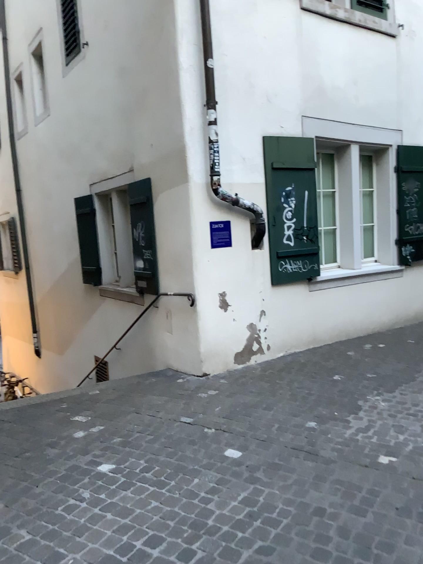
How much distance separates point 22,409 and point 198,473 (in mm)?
2152

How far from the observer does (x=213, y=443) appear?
10.7 feet

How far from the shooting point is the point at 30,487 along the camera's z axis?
2.78 meters

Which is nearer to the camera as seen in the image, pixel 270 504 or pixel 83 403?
pixel 270 504

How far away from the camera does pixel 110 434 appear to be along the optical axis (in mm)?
3504

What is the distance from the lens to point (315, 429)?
3.40 metres

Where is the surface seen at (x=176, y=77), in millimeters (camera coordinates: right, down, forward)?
(-341, -1972, 4656)

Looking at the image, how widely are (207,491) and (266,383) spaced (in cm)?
195

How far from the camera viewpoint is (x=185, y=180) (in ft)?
15.7

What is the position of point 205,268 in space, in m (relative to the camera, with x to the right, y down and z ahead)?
(-0.06, -0.07, 4.82)

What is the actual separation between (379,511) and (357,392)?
5.86ft

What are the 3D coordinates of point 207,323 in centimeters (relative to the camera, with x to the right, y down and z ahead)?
(-4, 50, 484)

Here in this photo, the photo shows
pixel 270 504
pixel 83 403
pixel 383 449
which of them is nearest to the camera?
pixel 270 504

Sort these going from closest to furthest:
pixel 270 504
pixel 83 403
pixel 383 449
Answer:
pixel 270 504
pixel 383 449
pixel 83 403

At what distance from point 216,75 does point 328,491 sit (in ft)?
12.8

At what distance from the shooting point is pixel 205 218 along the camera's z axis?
4801 mm

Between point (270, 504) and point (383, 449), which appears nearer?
point (270, 504)

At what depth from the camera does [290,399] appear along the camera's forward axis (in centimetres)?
405

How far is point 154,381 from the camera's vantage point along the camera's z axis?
4.78m

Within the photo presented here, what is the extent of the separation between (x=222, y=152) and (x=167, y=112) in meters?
0.75

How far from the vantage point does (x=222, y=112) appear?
475cm

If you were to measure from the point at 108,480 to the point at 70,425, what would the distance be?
1.06m
